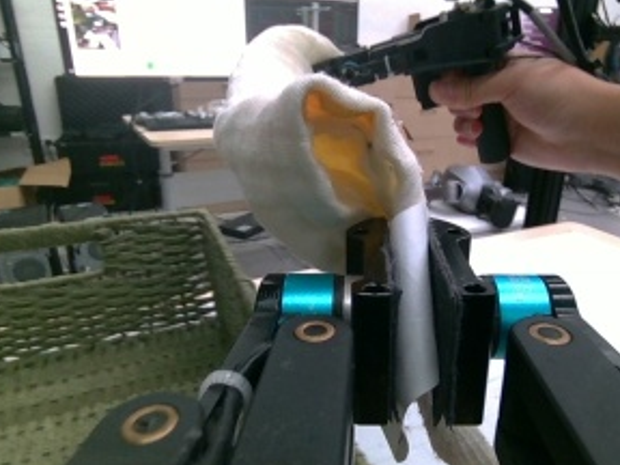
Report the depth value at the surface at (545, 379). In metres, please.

Depth: 0.058 m.

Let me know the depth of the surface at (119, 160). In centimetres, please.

About 258.1 cm from the camera.

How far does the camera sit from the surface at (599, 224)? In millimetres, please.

It's roughly 2705 mm from the lens.

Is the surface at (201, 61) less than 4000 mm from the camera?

Yes

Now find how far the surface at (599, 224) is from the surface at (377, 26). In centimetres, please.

Straight line: 188.2 cm.

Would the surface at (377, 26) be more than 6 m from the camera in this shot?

No

